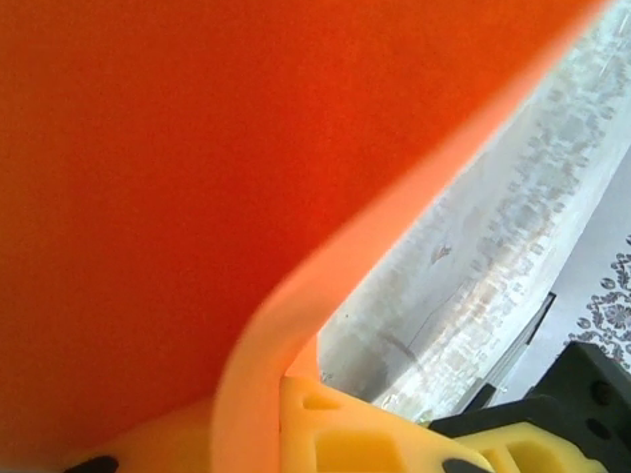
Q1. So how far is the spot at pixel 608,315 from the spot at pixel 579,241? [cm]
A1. About 9.4 centimetres

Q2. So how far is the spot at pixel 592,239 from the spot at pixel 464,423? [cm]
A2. About 59.0 centimetres

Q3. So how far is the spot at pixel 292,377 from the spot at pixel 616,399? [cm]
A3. About 9.4 centimetres

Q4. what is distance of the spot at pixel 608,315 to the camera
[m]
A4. About 0.650 metres

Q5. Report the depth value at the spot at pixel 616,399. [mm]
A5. About 137 millimetres

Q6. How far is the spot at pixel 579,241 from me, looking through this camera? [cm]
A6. About 64.3 centimetres

